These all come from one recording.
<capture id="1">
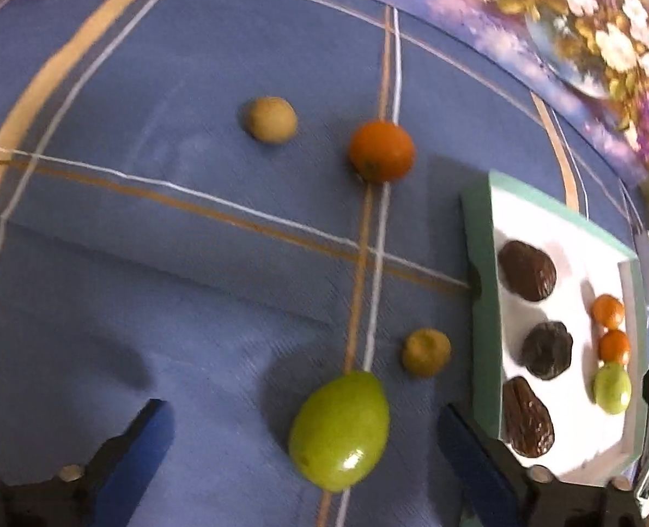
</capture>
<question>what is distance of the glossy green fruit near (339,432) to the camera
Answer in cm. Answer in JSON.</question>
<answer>{"value_cm": 11.2}</answer>
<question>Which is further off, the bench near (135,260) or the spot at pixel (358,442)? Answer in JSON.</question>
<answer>{"value": "bench near (135,260)"}</answer>
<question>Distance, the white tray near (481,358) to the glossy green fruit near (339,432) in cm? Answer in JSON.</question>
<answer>{"value_cm": 9.9}</answer>
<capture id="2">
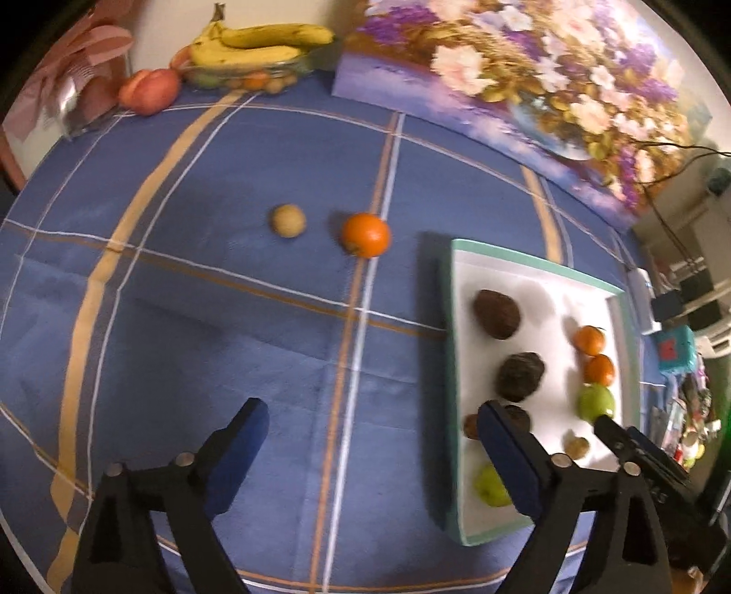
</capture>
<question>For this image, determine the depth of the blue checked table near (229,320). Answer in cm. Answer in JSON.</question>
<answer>{"value_cm": 17.8}</answer>
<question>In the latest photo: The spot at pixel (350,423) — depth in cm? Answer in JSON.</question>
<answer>{"value_cm": 17.7}</answer>
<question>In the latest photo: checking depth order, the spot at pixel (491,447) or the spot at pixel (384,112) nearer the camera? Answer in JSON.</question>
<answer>{"value": "spot at pixel (491,447)"}</answer>
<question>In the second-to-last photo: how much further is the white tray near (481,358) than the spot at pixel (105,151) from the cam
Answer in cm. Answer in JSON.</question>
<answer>{"value_cm": 2.5}</answer>
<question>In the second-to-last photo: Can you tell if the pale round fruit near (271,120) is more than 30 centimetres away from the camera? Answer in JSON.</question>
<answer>{"value": false}</answer>
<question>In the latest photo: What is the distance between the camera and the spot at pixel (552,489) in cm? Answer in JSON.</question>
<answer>{"value_cm": 5.2}</answer>
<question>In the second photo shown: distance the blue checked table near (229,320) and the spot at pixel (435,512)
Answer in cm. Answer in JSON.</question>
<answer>{"value_cm": 20.3}</answer>
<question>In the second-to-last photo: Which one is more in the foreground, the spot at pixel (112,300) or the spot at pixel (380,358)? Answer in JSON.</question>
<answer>{"value": "spot at pixel (112,300)"}</answer>
